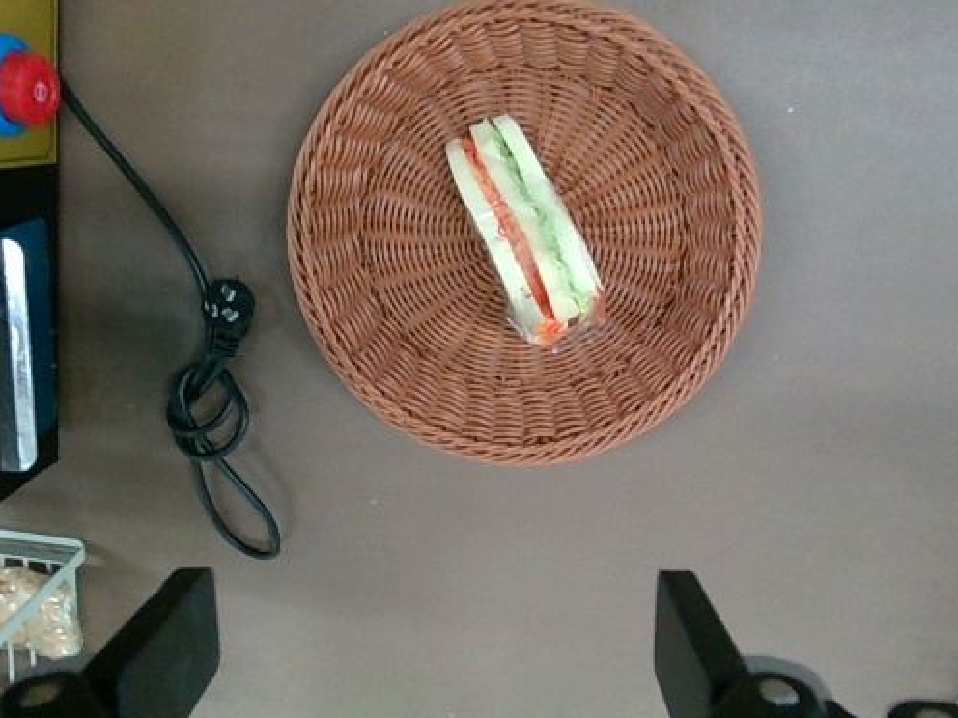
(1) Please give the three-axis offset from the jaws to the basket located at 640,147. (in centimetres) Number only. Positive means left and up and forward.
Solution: -10.5, +12.2, +34.1
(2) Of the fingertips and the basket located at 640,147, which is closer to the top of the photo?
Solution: the basket located at 640,147
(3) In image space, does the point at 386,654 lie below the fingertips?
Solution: yes
